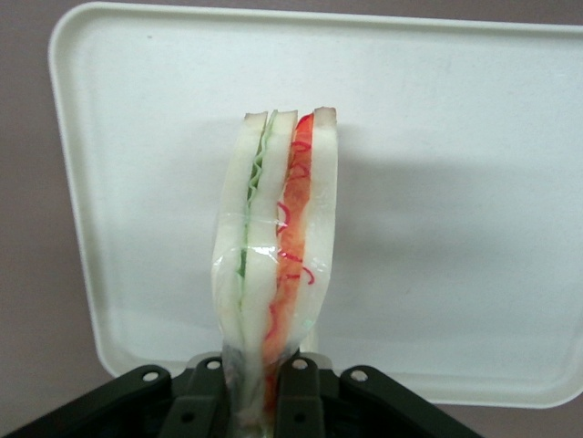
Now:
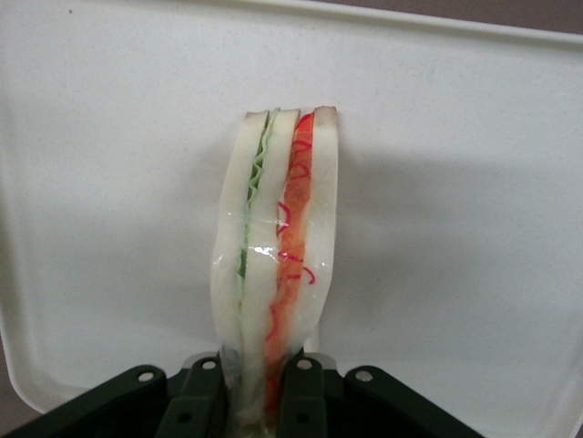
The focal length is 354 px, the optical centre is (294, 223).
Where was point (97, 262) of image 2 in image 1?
[169, 247]
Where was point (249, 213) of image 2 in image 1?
moved
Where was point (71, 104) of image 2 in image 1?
[148, 113]
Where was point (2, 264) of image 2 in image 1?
[89, 254]
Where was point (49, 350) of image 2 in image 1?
[127, 329]
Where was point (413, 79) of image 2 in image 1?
[433, 72]
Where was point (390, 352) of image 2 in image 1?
[424, 311]
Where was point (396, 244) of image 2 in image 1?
[426, 213]
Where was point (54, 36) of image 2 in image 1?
[135, 58]
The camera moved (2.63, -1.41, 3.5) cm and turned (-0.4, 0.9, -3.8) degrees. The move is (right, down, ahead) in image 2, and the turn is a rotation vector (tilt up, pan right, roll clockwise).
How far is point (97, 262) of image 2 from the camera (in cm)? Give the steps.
In image 1: (169, 247)
Lens distortion: small
Corrected for the turn = (169, 247) rotated by (0.4, -0.9, 3.8) degrees = (162, 236)
Parallax in x = 162 - 97 = 65 px
Pixels from centre = 162 - 294 = -132 px
Depth = (focal length × move right - pixels from centre × move ahead) / parallax = (354 × 2.63 - (-132) × 3.5) / 65 = (931.02 - (-462)) / 65 = 1393.02 / 65 = 21.4 cm
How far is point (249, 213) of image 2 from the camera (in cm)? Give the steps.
In image 1: it moved, so can't triangulate
Depth by eye ≈ 13.3 cm
